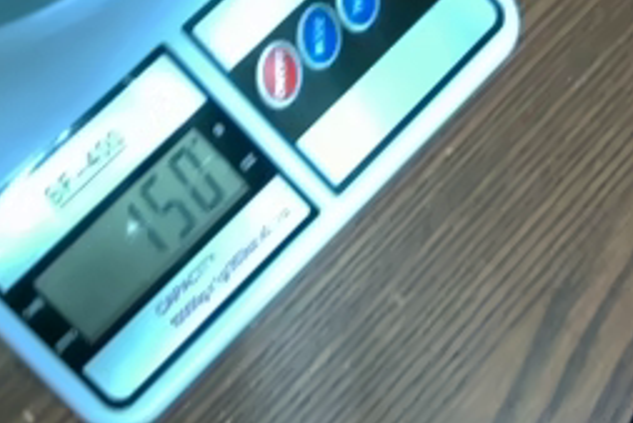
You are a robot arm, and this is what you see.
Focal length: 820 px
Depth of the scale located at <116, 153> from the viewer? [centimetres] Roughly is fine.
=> 19 centimetres, roughly.
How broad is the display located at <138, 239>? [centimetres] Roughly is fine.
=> About 2 centimetres, judging by the image.
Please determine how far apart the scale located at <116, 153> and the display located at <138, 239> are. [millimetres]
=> Straight line: 21 millimetres.
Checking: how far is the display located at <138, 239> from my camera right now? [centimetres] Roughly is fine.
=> That's 19 centimetres.
